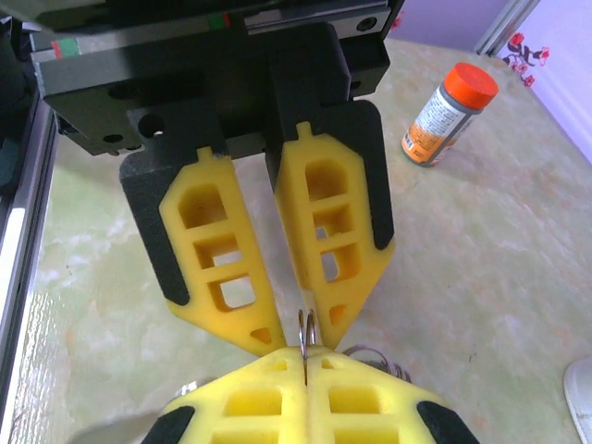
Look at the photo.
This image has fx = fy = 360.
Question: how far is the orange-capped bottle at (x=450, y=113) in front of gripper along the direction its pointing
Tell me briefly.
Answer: 12.4 inches.

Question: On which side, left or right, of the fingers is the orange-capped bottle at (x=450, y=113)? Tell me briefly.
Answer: My answer: right.

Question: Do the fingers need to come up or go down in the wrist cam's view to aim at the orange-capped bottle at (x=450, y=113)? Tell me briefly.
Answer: Shift up.

